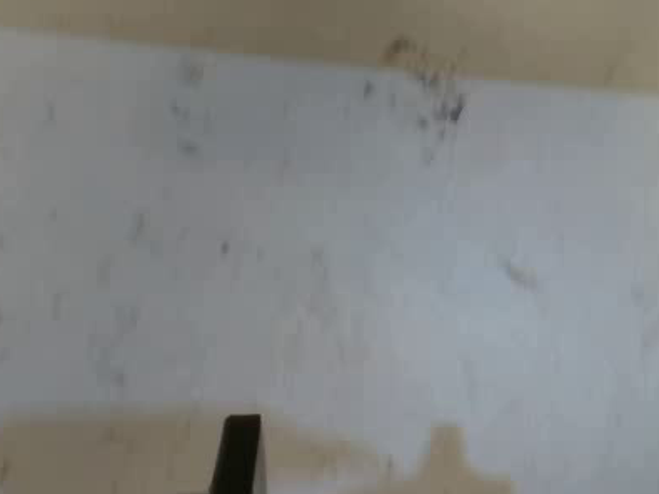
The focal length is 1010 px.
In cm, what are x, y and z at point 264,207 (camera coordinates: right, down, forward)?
(-2.2, -1.4, 34.6)

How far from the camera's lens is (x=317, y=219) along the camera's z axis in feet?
1.135

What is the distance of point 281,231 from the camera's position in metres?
0.345

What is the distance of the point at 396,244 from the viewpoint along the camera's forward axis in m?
0.346

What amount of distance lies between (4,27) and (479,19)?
16.4 centimetres

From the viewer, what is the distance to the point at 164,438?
0.337 meters

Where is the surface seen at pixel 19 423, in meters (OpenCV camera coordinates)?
(-0.104, 0.059, 0.336)

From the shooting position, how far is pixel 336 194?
34.7 cm

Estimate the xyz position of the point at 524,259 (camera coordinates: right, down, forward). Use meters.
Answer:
(0.066, 0.004, 0.347)

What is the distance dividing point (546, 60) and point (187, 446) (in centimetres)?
18.0

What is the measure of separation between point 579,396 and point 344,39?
146mm

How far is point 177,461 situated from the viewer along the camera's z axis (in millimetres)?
336

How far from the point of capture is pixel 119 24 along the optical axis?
350 millimetres

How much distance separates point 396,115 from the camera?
0.350 m

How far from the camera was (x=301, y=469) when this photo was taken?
1.105ft

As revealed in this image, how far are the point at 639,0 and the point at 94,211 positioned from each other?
7.92 inches

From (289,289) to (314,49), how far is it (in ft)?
0.276

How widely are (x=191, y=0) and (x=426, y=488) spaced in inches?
7.29
